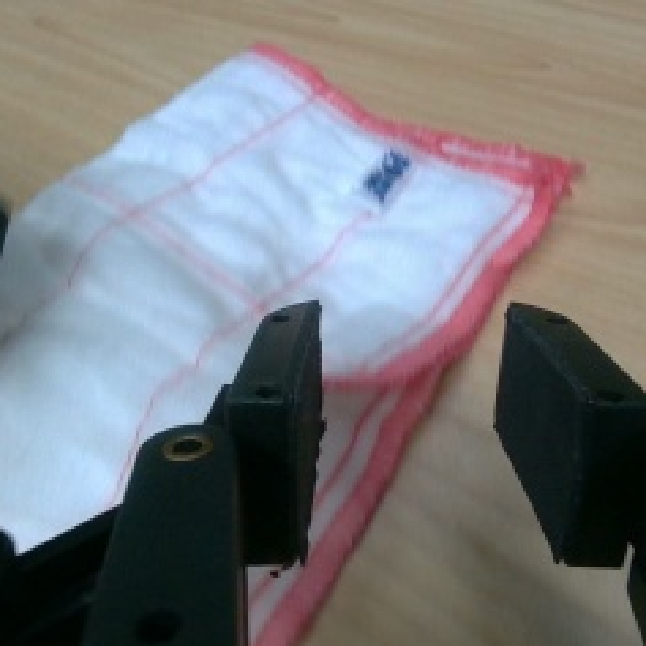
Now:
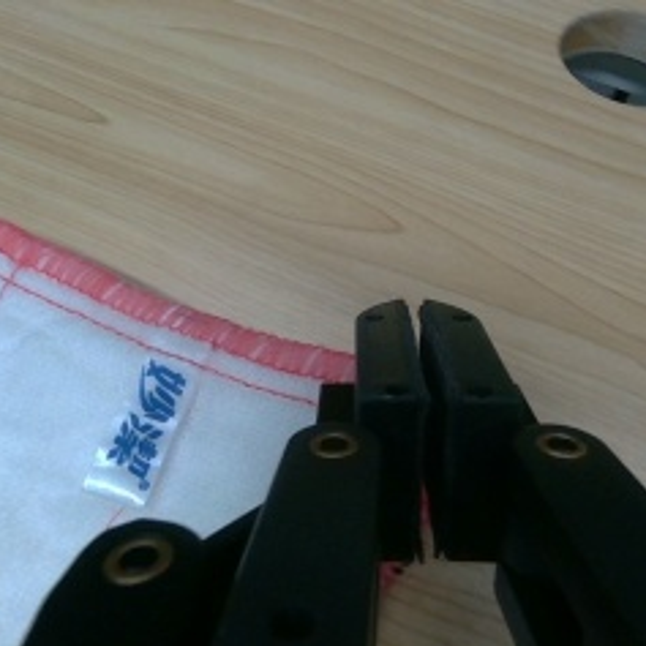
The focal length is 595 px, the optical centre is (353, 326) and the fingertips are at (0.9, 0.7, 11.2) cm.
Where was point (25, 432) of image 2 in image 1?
[317, 165]
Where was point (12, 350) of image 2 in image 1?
[310, 129]
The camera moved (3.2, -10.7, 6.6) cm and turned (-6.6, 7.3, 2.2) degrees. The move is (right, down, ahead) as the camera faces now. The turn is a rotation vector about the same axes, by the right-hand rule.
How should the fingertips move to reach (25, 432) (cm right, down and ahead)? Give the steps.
Match in image 1: (317, 165)
Lens distortion: small
Without the rotation = (317, 165) rotated by (6.6, -7.3, -2.2) degrees = (229, 88)
Parallax in y = 88 − 432 = -344 px
Pixels from centre = 88 − 326 = -238 px
Depth = (focal length × move down − pixels from centre × move ahead) ÷ parallax = (595 × (-10.7) − (-238) × 6.6) ÷ (-344) = (-6366.5 − (-1570.8)) ÷ (-344) = -4795.7 ÷ (-344) = 13.9 cm
Right of the camera = (x − centre x) × depth ÷ focal length = (25 − 353) × 13.9 ÷ 595 = -7.7 cm
Down from the camera = (y − centre y) × depth ÷ focal length = (432 − 326) × 13.9 ÷ 595 = 2.5 cm
Offset = (right, down, depth) − fingertips = (-7.7, 2.5, 13.9) − (0.9, 0.7, 11.2) = (-8.6, 1.8, 2.7) cm
Between the fingers? no
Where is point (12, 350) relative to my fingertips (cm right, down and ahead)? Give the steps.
Match in image 1: (310, 129)
Lens distortion: small
Without the rotation = (310, 129) rotated by (6.6, -7.3, -2.2) degrees = (219, 48)
Parallax in y = 48 − 350 = -302 px
Pixels from centre = 48 − 326 = -278 px
Depth = (focal length × move down − pixels from centre × move ahead) ÷ parallax = (595 × (-10.7) − (-278) × 6.6) ÷ (-302) = (-6366.5 − (-1834.8)) ÷ (-302) = -4531.7 ÷ (-302) = 15.0 cm
Right of the camera = (x − centre x) × depth ÷ focal length = (12 − 353) × 15.0 ÷ 595 = -8.6 cm
Down from the camera = (y − centre y) × depth ÷ focal length = (350 − 326) × 15.0 ÷ 595 = 0.6 cm
Offset = (right, down, depth) − fingertips = (-8.6, 0.6, 15.0) − (0.9, 0.7, 11.2) = (-9.5, -0.1, 3.8) cm
Between the fingers? no
